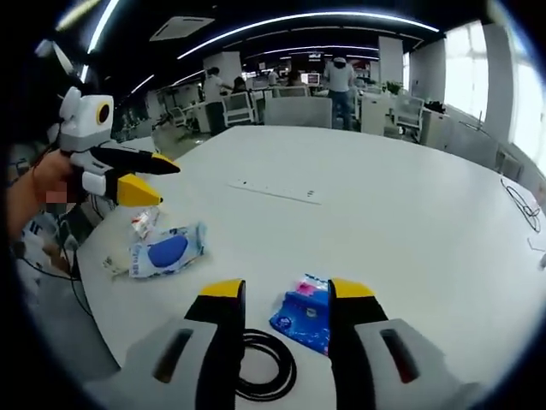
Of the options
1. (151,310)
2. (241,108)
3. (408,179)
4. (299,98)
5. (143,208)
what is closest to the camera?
(151,310)

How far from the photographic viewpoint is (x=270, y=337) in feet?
0.64

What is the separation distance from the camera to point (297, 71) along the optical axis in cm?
237.7

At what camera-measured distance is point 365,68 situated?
365.4 cm

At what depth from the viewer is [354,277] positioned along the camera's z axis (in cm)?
26.2

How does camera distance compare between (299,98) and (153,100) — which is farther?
(153,100)

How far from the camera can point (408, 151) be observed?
0.59 meters

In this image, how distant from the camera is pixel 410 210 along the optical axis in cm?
35.0

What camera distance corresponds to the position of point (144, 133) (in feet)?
7.89

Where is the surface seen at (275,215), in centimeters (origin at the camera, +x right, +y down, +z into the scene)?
(0.5, 2.3, 40.8)

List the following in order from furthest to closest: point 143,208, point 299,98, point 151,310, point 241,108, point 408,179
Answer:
point 241,108 → point 299,98 → point 143,208 → point 408,179 → point 151,310

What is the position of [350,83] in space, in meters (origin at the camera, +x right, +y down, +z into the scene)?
(1.068, -1.707, 1.941)

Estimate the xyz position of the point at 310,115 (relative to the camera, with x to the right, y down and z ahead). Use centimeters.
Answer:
(21.8, -53.1, 96.9)

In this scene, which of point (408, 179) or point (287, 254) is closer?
point (287, 254)

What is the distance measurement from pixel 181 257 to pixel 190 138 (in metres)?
4.41

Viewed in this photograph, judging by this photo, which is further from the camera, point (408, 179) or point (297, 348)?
point (408, 179)

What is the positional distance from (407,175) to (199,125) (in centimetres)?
458.6

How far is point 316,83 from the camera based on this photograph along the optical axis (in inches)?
103.61

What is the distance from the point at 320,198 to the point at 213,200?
0.935 ft

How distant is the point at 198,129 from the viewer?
4.10 m

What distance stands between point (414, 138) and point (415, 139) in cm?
3.2

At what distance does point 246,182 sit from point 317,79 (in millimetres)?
3116

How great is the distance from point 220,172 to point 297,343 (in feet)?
1.83
